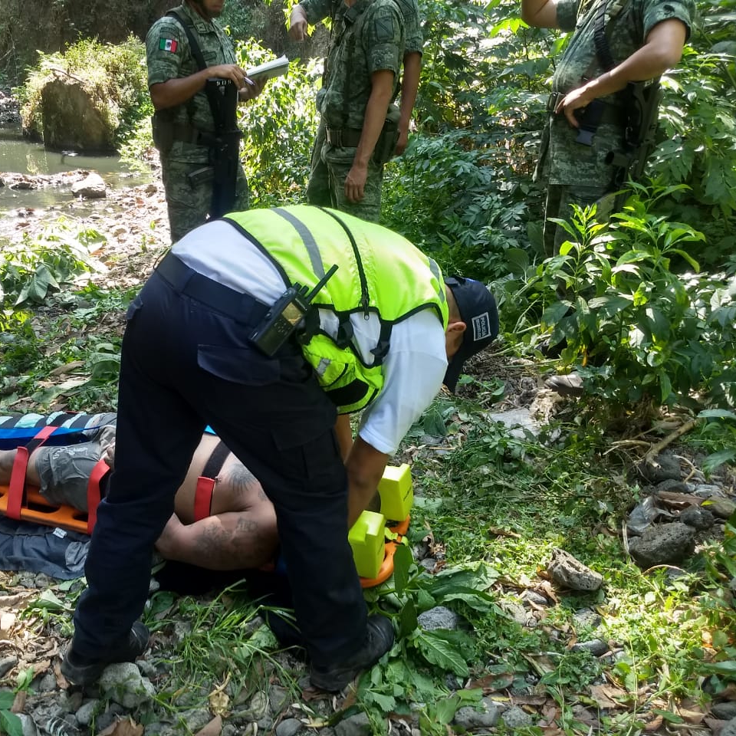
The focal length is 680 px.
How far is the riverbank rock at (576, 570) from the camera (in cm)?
225.6
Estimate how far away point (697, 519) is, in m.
2.434
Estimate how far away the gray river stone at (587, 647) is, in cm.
207.6
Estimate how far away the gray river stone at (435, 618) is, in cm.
217.0
